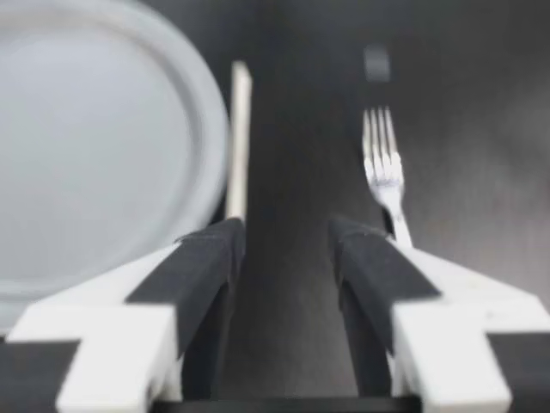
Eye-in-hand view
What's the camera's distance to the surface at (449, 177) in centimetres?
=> 40.2 centimeters.
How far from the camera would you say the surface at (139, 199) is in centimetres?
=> 38.4 centimeters.
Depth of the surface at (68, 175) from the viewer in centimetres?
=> 38.3 centimeters.
